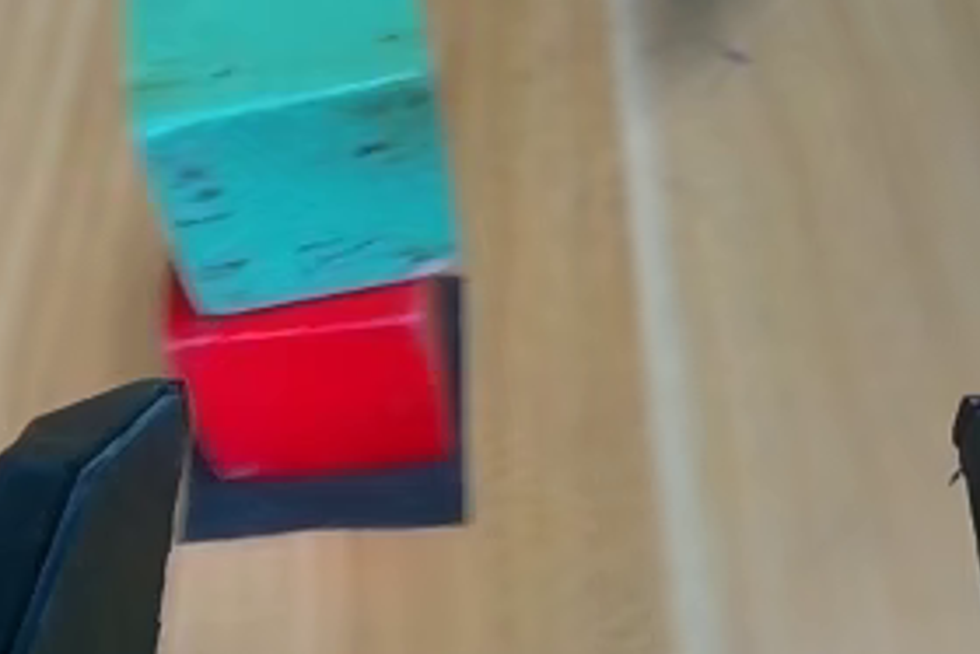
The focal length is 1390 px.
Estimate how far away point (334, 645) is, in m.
0.21
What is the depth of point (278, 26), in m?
0.18
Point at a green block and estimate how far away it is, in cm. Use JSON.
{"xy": [278, 54], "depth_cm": 17.4}
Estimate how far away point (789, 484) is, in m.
0.22
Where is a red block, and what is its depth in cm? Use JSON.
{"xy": [330, 386], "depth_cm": 21.1}
